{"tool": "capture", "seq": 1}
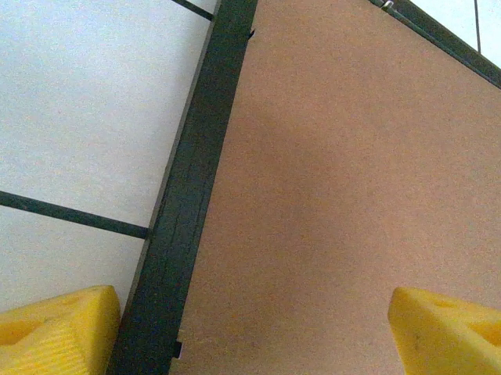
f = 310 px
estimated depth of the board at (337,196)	15.1 cm
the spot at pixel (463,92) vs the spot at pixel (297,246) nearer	The spot at pixel (297,246)
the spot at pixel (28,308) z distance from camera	7.5 cm
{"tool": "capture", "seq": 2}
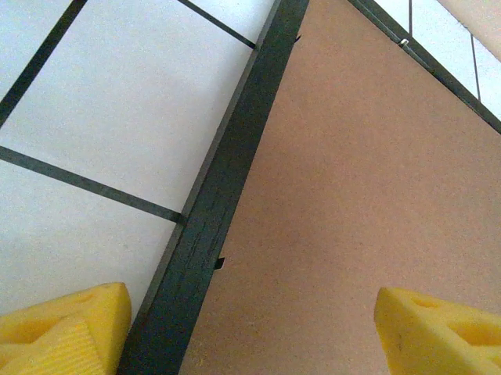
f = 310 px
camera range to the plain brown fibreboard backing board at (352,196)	16.6 cm
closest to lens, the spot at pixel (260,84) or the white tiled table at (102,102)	The white tiled table at (102,102)
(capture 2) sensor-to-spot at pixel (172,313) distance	9.3 cm
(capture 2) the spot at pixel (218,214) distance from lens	11.1 cm
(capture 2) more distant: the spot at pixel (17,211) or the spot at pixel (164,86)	The spot at pixel (164,86)
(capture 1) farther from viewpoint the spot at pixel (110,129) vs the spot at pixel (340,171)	The spot at pixel (340,171)
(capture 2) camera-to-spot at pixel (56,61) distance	11.0 cm
